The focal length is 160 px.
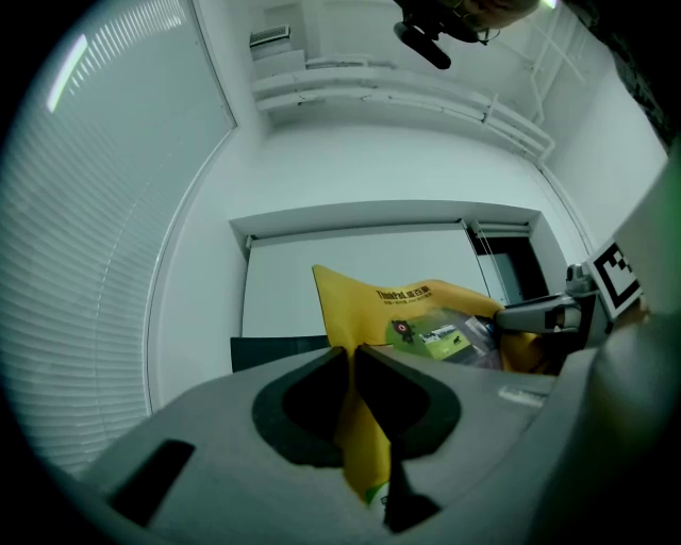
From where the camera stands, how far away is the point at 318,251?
740mm

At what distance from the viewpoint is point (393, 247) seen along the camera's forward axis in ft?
2.394

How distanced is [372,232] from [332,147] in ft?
1.954

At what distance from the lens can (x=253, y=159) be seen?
810mm

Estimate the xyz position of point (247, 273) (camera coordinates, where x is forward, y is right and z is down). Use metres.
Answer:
(0.717, -0.465, 0.009)

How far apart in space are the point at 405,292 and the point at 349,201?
556 millimetres

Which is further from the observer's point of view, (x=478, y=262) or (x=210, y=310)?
(x=478, y=262)

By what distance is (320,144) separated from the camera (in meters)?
0.846

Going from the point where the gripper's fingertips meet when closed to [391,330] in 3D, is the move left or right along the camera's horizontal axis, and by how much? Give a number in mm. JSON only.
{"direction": "right", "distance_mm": 46}

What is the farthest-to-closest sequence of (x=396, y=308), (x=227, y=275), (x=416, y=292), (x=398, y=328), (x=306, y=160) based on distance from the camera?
(x=306, y=160) → (x=227, y=275) → (x=416, y=292) → (x=396, y=308) → (x=398, y=328)

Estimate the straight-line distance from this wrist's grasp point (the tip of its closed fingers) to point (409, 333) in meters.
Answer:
0.090

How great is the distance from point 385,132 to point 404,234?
2.513ft

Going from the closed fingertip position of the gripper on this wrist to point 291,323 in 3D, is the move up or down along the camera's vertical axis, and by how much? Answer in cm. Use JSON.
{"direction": "down", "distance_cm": 15.9}

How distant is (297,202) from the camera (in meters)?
0.678

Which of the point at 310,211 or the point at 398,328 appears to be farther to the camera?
the point at 310,211

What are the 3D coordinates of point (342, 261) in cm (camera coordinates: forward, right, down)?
(72.1, -0.3, -4.5)

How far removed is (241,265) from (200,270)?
233mm

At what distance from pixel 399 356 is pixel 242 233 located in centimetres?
85.1

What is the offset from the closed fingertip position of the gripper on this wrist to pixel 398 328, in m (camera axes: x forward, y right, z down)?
(0.062, 0.055, 0.012)

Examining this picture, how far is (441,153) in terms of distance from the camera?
768 millimetres

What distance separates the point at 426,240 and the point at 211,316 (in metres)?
0.972

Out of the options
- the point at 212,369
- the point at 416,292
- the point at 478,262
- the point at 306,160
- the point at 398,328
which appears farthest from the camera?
the point at 306,160

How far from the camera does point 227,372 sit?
0.471 m

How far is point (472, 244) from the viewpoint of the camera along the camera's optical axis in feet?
2.372

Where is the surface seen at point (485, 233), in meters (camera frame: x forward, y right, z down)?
(0.745, 0.834, -0.220)

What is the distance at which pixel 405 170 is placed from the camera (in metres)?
0.714

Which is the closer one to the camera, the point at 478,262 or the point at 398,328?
the point at 398,328
